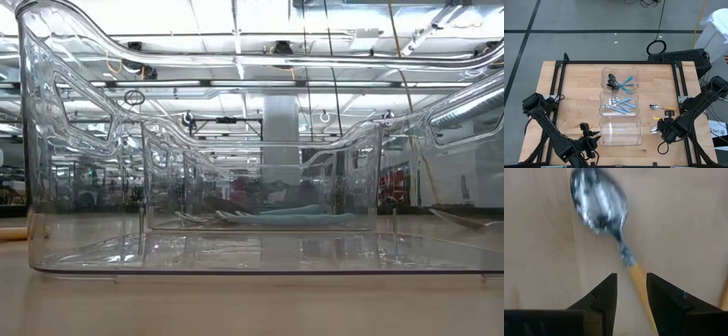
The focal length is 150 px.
In the left-right direction, the orange plastic handle near x=638, y=280 is displaced from the claw by 12 millimetres to the right.
Moving straight along its axis, the tool tip reaches the level of the orange plastic handle near x=638, y=280 after 41 millimetres.
